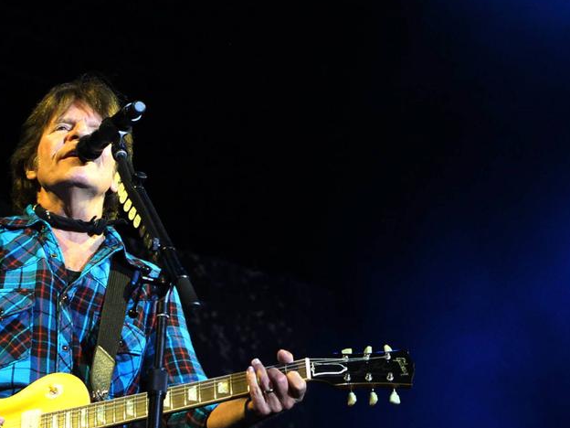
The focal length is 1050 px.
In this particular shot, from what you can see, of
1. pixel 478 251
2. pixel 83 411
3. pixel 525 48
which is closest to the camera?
pixel 83 411

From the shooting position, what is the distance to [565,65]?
20.4 feet

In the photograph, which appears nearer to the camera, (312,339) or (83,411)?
(83,411)

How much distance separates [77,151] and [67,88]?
663mm

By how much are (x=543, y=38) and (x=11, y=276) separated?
154 inches

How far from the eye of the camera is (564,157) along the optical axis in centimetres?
689

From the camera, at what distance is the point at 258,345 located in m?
7.66

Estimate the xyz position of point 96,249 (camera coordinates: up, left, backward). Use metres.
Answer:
(-0.11, 0.60, -3.40)

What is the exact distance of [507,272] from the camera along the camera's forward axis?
771 cm

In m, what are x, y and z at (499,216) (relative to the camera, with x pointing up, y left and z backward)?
(-0.02, -1.53, -7.42)

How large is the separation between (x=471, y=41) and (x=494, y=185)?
1.40 meters

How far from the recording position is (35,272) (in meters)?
3.18

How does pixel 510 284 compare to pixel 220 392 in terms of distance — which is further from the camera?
pixel 510 284

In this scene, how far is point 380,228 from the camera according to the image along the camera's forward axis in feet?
25.4

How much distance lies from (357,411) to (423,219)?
60.1 inches

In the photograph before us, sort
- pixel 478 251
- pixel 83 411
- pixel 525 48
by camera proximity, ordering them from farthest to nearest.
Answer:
1. pixel 478 251
2. pixel 525 48
3. pixel 83 411

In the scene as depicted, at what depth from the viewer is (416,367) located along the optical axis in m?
7.57

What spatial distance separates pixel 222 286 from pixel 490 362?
209cm

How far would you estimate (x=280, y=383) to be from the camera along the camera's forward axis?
2860 millimetres

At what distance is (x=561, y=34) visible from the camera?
6.02m

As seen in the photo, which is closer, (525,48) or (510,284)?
(525,48)

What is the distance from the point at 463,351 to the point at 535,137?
1.91m

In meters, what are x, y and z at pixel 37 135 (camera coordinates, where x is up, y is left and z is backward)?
(0.27, 0.85, -3.72)
